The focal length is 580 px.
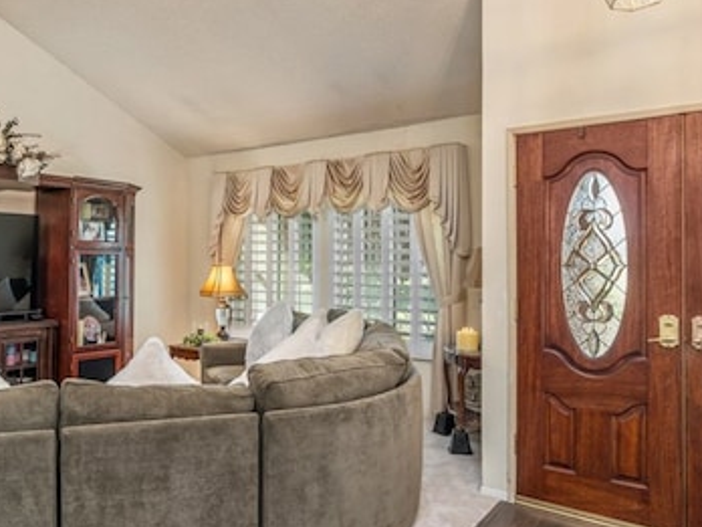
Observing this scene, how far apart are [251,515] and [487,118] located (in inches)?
100

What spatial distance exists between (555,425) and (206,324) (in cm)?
409

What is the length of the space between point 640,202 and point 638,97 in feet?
1.73

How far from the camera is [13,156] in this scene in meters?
4.13

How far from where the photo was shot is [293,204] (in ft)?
18.6

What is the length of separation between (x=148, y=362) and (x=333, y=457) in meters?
0.87

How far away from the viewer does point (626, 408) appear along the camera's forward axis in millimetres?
3222

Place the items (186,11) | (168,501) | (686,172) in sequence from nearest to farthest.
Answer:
(168,501), (686,172), (186,11)

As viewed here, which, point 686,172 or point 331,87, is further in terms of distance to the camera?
point 331,87

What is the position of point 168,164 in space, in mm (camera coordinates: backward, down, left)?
(-6334, -1119, 2079)

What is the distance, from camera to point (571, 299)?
3.36 meters

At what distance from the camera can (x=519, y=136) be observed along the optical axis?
11.5 ft

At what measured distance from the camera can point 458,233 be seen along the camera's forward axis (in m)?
4.84

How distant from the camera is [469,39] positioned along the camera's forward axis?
4129 mm

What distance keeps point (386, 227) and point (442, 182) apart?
2.37 feet

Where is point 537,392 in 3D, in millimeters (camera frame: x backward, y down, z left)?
(-3451, 715, -1004)

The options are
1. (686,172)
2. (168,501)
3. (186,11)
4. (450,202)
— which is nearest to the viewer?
(168,501)

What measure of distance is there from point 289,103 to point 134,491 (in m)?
3.84

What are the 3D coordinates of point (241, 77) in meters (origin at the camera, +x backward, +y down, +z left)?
(-4.87, -1.58, 0.96)

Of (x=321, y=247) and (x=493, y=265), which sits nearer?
(x=493, y=265)

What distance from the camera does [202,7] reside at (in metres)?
4.08

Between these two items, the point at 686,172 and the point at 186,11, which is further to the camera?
the point at 186,11

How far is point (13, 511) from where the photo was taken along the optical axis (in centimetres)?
187
